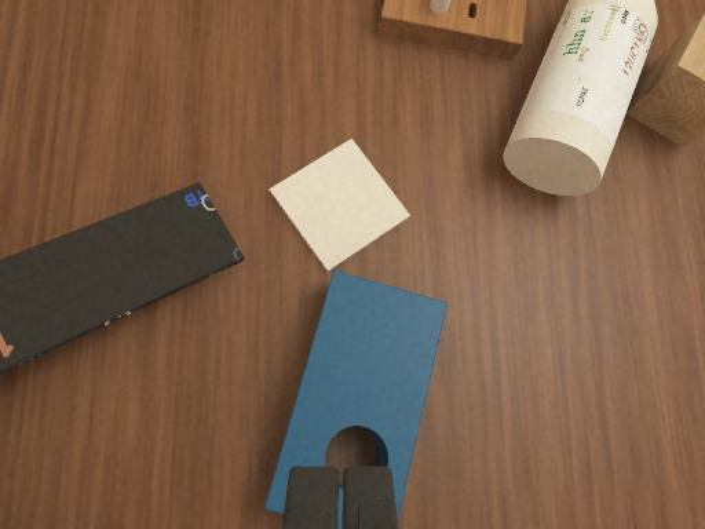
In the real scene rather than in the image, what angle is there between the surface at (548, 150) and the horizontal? 90 deg
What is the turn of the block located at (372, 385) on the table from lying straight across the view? 75 deg
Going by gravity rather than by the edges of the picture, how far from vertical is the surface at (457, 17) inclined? 90 deg
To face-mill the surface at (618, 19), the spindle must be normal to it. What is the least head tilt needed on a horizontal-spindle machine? 87 deg
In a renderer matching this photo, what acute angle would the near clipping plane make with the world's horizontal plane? 16 deg
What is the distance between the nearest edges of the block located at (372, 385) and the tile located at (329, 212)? 0.005 m
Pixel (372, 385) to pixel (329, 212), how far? 0.088 m
